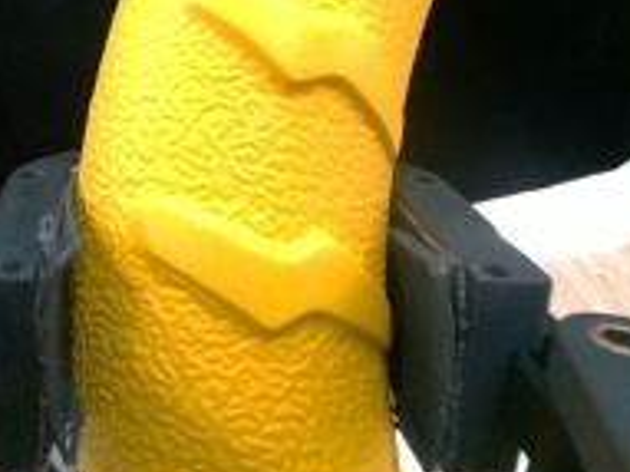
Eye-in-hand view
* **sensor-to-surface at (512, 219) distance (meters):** 1.36
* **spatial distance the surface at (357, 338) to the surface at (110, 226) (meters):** 0.03
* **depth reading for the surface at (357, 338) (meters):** 0.09
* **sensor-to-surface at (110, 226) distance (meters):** 0.08
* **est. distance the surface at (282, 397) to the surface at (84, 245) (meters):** 0.03
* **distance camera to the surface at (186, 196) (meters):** 0.08
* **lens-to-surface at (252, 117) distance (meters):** 0.08
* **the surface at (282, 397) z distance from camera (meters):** 0.08
